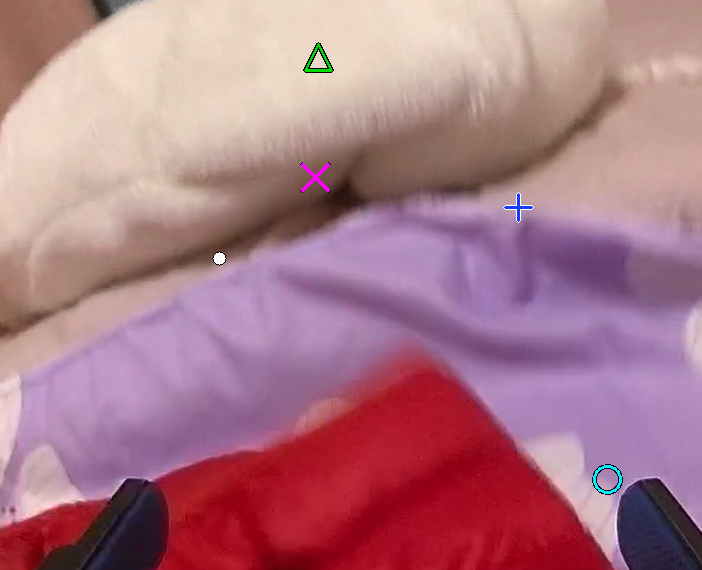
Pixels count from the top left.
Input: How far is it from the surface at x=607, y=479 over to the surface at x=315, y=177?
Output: 0.222 m
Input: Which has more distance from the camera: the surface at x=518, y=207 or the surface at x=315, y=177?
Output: the surface at x=315, y=177
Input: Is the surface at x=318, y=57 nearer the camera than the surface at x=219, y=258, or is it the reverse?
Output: the surface at x=318, y=57
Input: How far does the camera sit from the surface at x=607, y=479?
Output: 0.210 m
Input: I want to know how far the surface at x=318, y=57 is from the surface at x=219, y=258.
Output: 0.138 m
